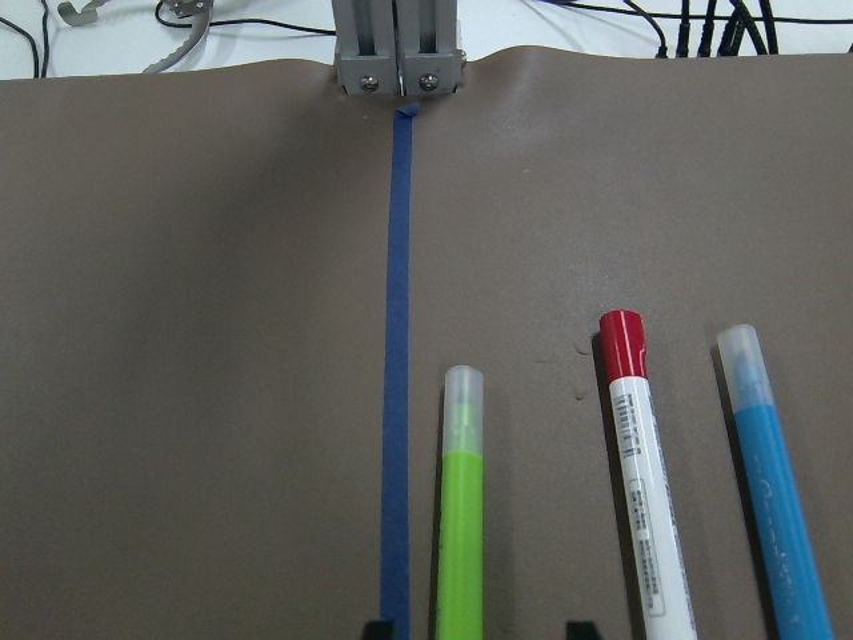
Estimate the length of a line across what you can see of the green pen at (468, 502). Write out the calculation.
Actual size: about 1.5 cm
Edges: (441, 502), (483, 502)
Apparent size = 483 - 441 = 42 px
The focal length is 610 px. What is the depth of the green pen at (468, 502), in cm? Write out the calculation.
Distance = focal length * actual size / apparent size = 610 * 1.5 / 42 = 21.8 cm
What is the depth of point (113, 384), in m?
0.260
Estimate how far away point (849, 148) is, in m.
0.320
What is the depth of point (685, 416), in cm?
24.5
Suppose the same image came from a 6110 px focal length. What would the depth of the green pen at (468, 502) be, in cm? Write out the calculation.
Distance = focal length * actual size / apparent size = 6110 * 1.5 / 42 = 218.2 cm
